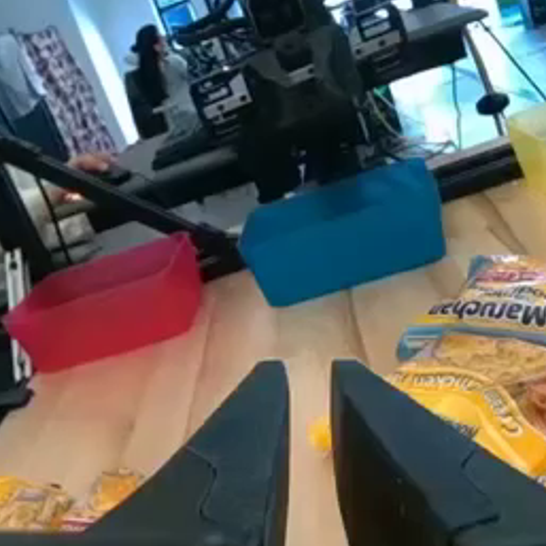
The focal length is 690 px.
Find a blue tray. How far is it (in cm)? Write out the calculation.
Position in the image: (336, 239)
Edge pixels: (247, 264), (440, 205)
Span in pixels = sqrt((440 - 247)^2 + (264 - 205)^2) = 202 px
Real span ≈ 17.3 cm
Distance = focal length * real span / span in pixels = 690 * 17.3 / 202 = 59.1 cm
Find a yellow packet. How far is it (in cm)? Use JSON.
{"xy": [540, 402], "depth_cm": 32.0}
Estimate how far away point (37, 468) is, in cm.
52.5
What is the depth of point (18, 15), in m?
4.352
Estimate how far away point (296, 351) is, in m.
0.547
